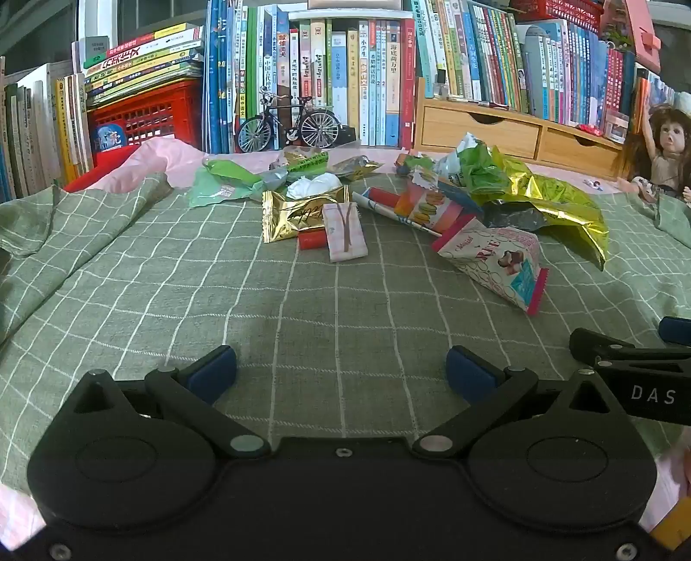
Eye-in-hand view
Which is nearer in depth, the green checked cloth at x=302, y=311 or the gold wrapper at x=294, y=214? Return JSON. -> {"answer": "green checked cloth"}
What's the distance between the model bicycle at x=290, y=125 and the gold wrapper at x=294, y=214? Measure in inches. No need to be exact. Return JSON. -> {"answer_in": 13}
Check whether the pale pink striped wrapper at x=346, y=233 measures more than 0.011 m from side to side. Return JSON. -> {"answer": true}
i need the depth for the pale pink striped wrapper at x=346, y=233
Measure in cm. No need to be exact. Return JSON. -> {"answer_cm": 22}
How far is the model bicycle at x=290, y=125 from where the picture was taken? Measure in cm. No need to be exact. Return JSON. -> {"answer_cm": 49}
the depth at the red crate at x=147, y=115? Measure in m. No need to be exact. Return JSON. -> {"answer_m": 0.42}
